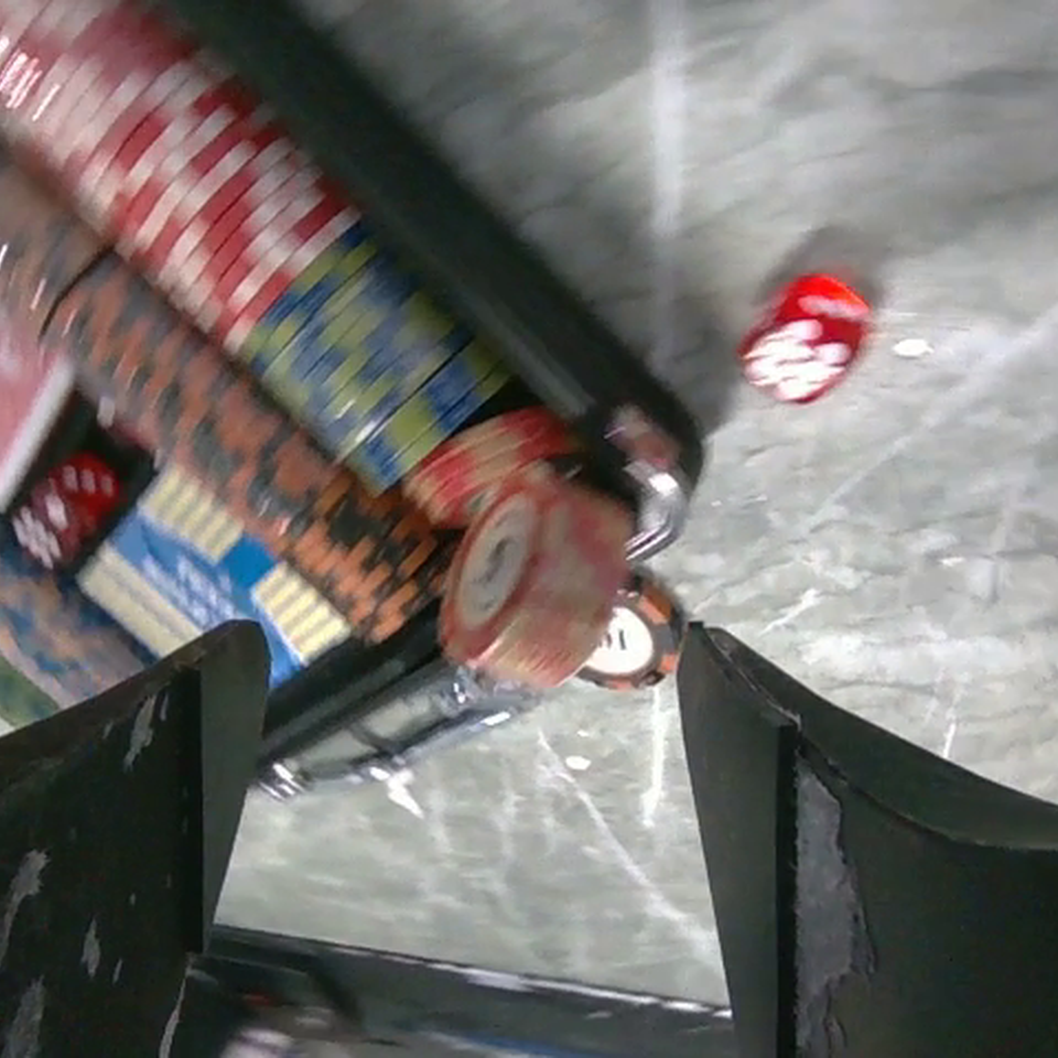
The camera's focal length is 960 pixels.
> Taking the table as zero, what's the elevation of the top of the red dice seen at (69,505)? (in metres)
0.030
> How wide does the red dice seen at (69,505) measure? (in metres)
0.021
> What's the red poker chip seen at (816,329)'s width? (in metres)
0.024
